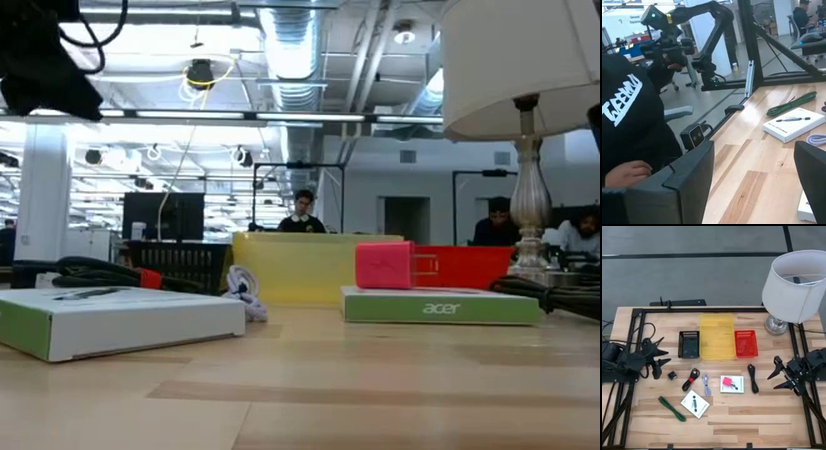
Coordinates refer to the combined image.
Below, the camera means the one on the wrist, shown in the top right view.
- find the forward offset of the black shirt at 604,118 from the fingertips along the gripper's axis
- approx. 298 mm
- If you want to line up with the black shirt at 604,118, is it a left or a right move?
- left
